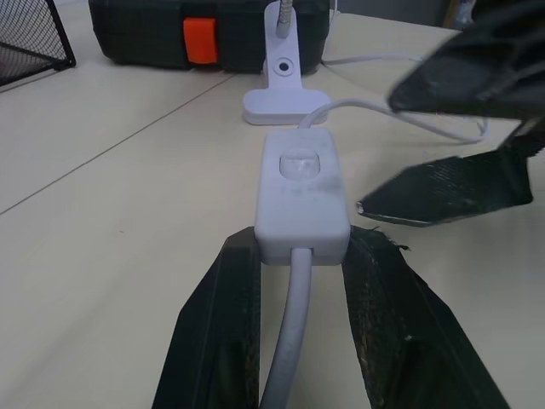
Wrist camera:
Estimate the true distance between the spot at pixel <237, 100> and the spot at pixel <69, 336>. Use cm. 23.5 cm
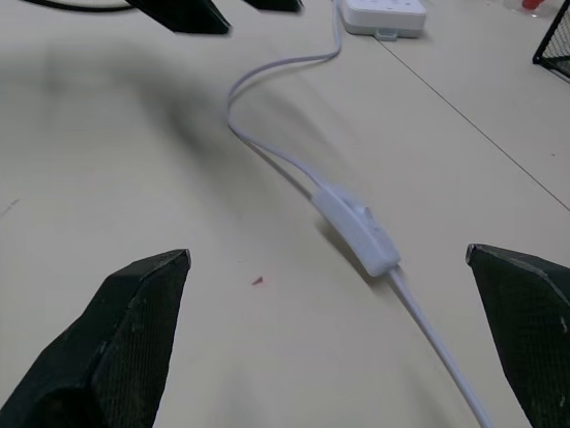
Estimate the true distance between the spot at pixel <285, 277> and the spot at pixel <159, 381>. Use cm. 14.2 cm
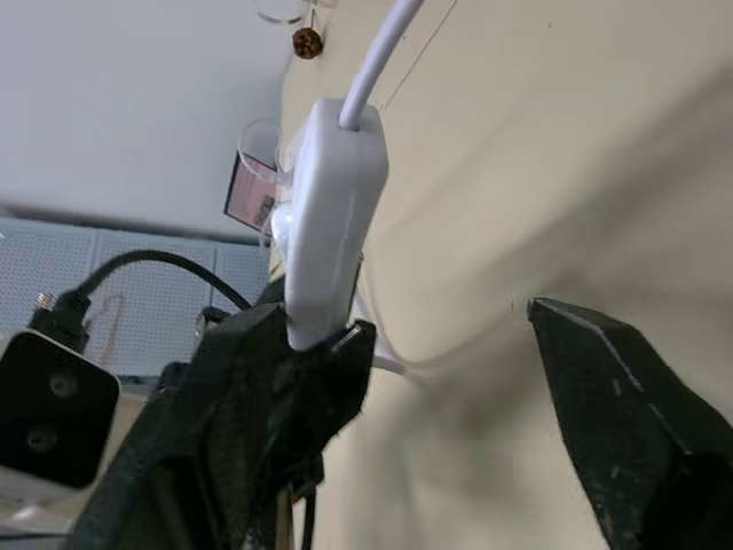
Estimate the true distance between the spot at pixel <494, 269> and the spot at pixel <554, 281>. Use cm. 3.3 cm
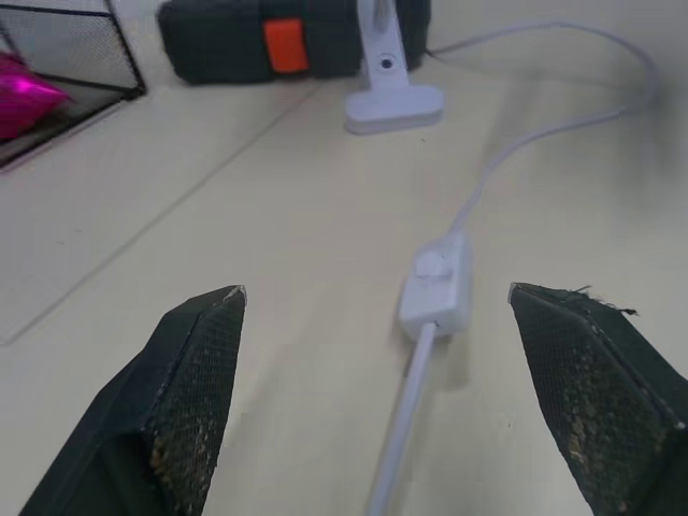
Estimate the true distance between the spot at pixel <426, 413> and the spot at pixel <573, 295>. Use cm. 8.9 cm
